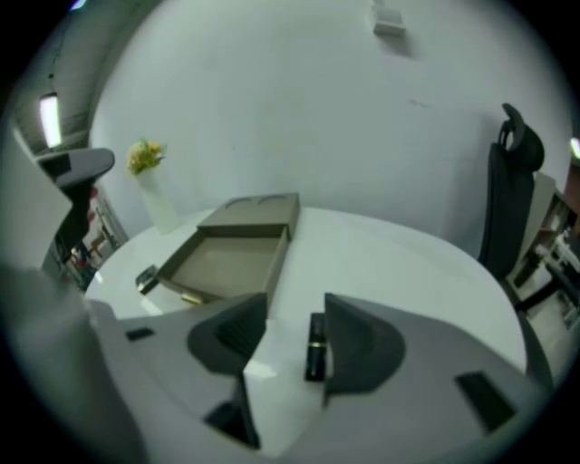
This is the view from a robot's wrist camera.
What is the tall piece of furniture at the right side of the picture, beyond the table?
It is a black office chair with a headrest.

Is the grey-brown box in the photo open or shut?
Open

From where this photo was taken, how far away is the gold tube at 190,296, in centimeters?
16.2

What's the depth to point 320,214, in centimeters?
38.7

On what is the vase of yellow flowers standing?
On the white table

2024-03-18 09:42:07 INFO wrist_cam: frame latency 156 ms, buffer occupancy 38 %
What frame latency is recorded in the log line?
156 ms

